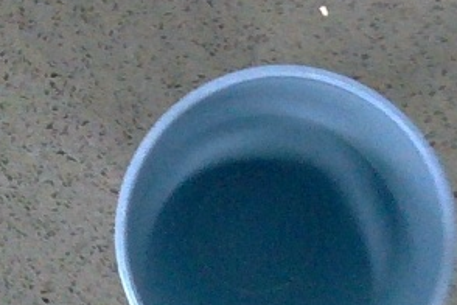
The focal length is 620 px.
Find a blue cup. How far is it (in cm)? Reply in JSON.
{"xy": [285, 231], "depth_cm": 24.4}
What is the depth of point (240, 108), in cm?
16.6
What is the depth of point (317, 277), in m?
0.24
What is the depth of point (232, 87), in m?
0.15
